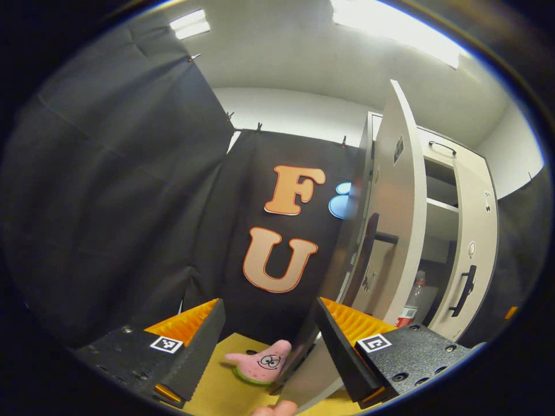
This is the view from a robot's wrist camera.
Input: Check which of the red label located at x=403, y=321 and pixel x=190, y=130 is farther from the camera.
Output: pixel x=190, y=130
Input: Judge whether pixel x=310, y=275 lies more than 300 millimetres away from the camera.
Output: yes
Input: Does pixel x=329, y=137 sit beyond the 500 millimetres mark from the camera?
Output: yes
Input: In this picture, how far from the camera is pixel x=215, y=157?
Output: 945 millimetres
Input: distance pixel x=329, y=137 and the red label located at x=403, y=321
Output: 1175 millimetres
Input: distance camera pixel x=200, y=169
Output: 825 millimetres
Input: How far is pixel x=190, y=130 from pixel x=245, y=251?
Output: 695 millimetres
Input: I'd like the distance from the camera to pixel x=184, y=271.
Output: 761 millimetres
